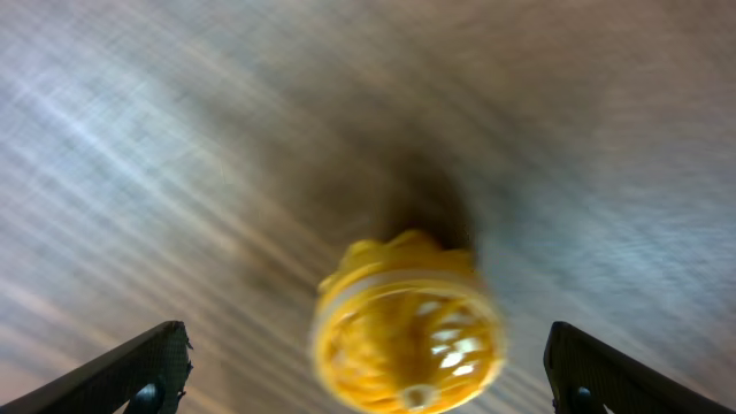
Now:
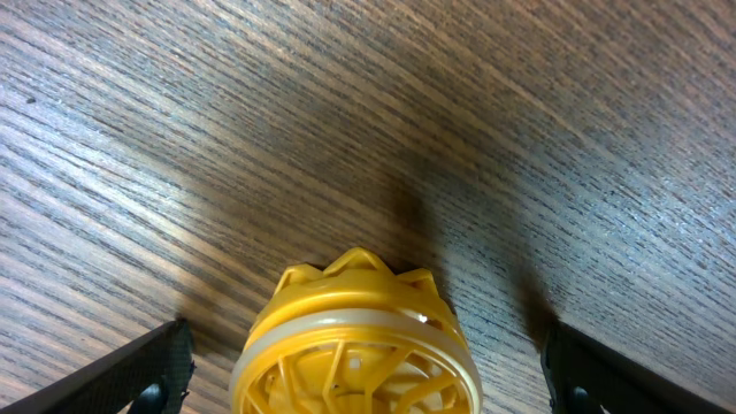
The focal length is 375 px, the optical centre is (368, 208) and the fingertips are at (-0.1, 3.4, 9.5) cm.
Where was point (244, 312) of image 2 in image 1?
[296, 266]
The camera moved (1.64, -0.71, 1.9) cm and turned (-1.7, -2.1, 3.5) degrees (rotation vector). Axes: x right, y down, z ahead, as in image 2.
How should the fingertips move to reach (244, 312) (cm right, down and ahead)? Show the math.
In image 1: (296, 266)
Lens distortion: small
Corrected for the turn = (296, 266) rotated by (1.7, 2.1, -3.5) degrees = (314, 258)
Shift in x = 314 - 244 = 70 px
Pixels from centre = 314 - 368 = -54 px
Depth = (focal length * move right - pixels from centre * move ahead) / shift = (375 * 1.64 - (-54) * 1.9) / 70 = (615 - (-102.6)) / 70 = 717.6 / 70 = 10.3 cm
Right of the camera = (x - centre x) * depth / focal length = (244 - 368) * 10.3 / 375 = -3.4 cm
Down from the camera = (y - centre y) * depth / focal length = (312 - 208) * 10.3 / 375 = 2.9 cm
Offset = (right, down, depth) - fingertips = (-3.4, 2.9, 10.3) - (-0.1, 3.4, 9.5) = (-3.3, -0.5, 0.8) cm
If I closed now, would that point be between the fingertips? maybe
